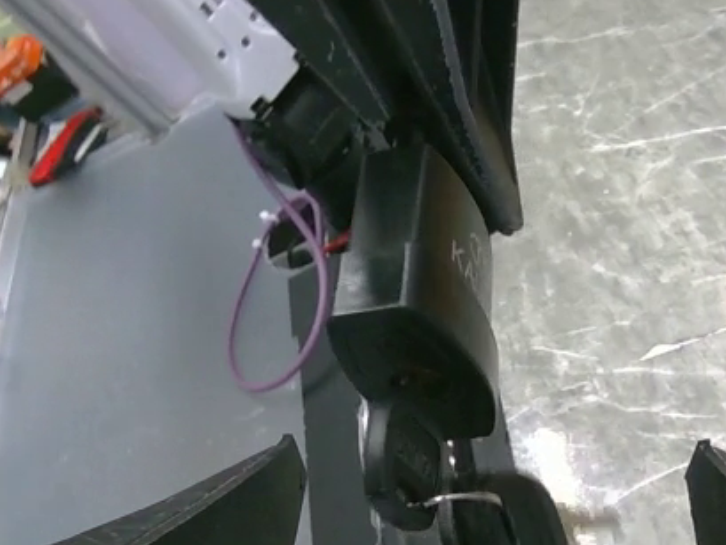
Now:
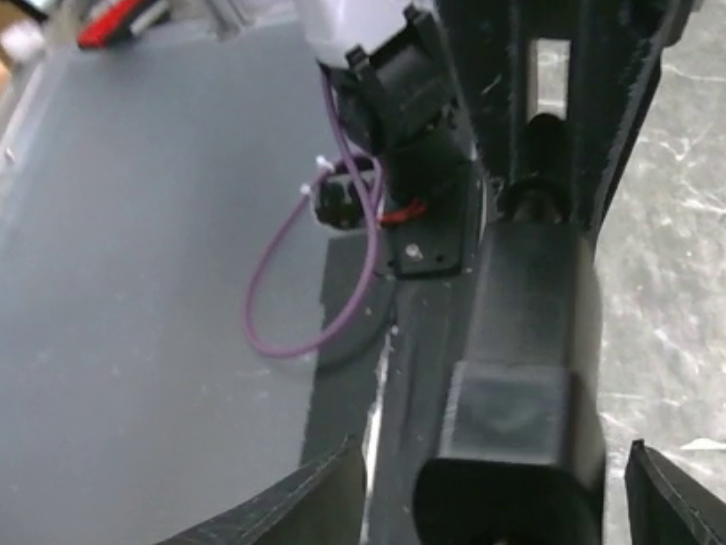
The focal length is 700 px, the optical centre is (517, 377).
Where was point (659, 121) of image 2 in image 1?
[552, 88]
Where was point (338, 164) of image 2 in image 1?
[279, 213]
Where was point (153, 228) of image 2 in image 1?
[133, 319]
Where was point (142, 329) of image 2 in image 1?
[144, 408]
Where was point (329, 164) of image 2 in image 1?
[272, 216]
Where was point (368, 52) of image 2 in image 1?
[270, 100]
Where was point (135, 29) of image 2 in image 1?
[78, 157]
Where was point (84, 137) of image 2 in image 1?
[55, 262]
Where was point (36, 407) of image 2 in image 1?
[67, 504]
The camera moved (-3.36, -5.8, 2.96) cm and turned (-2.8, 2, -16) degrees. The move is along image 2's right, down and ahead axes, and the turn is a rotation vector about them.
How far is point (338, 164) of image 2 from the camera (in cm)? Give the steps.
In image 1: (279, 213)
Lens distortion: small
Without the rotation = (279, 213) rotated by (2.8, -2, 16) degrees = (309, 110)
Disparity in y = 110 - 164 = -54 px
Pixels from centre = 110 - 377 = -267 px
Depth = (focal length * move down - pixels from centre * move ahead) / disparity = (700 * (-5.8) - (-267) * 2.96) / (-54) = (-4060 - (-790.32)) / (-54) = -3269.68 / (-54) = 60.5 cm
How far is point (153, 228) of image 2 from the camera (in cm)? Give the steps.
In image 1: (133, 319)
Lens distortion: small
Without the rotation = (133, 319) rotated by (2.8, -2, 16) degrees = (134, 173)
Disparity in y = 173 - 228 = -55 px
Pixels from centre = 173 - 377 = -204 px
Depth = (focal length * move down - pixels from centre * move ahead) / disparity = (700 * (-5.8) - (-204) * 2.96) / (-55) = (-4060 - (-603.84)) / (-55) = -3456.16 / (-55) = 62.8 cm
